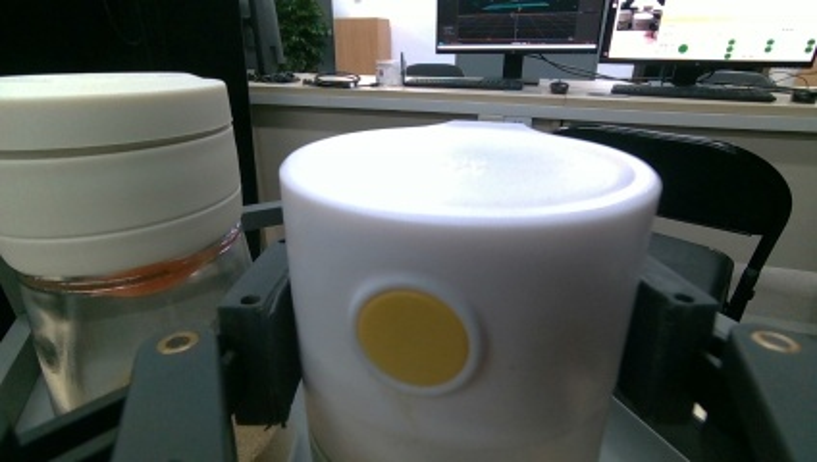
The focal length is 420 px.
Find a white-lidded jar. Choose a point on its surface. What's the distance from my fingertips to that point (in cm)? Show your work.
Where the fingertips would meet: pixel (440, 255), depth ≈ 11.2 cm
White-lidded jar: pixel (467, 289), depth ≈ 5.8 cm
Forward = object depth − fingertip depth = 5.8 − 11.2 = -5.4 cm
Right of the fingertips ≈ -0.1 cm
Down from the fingertips ≈ 0.1 cm
Straight-line distance = √(forward² + right² + down²) = √((-5.4)² + (-0.1)² + 0.1²) = 5.4 cm
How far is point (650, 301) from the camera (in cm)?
7.5
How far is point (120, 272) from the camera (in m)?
0.119
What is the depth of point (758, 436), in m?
0.055
